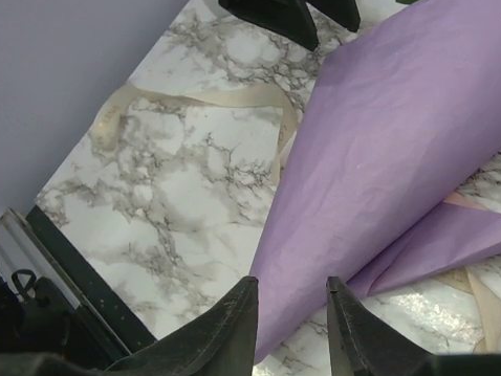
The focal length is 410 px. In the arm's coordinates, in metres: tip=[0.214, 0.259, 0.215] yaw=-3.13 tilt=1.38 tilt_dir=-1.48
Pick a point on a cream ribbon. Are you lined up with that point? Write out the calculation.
Cream ribbon: at (264, 94)
Where the gripper would land if it went straight down: (408, 372)
Offset right in the image ≈ -0.129 m
Offset up in the image ≈ 0.334 m
Image right, in the arm's axes = (cos(yaw), sin(yaw)) = (cos(-3.13), sin(-3.13)) = (-1.000, -0.012)
Image up, in the arm's axes = (-sin(yaw), cos(yaw)) = (0.012, -1.000)
Move = offset right × image right + offset up × image up = -0.129 × (-1.000, -0.012) + 0.334 × (0.012, -1.000) = (0.133, -0.332) m
New position = tip + move = (0.214, 0.259) + (0.133, -0.332) = (0.347, -0.073) m
Distance to move = √(0.133² + (-0.332)²) = 0.358 m
Lined up (within 0.02 m)? 0.358 ≥ 0.02, so no
